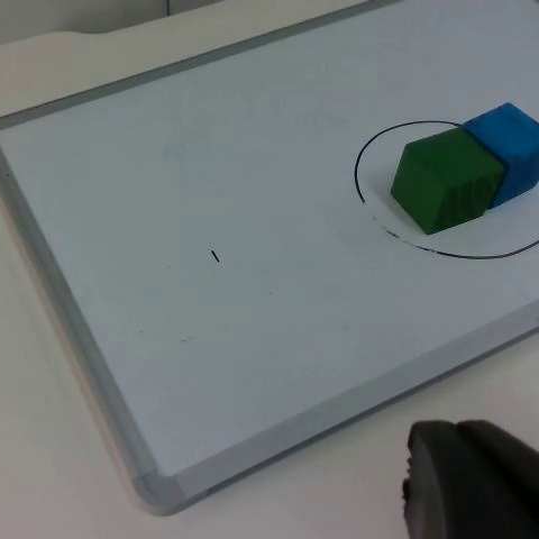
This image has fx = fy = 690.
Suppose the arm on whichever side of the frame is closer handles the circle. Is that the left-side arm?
no
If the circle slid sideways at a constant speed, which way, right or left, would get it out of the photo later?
left
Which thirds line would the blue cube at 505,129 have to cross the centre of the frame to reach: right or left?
left
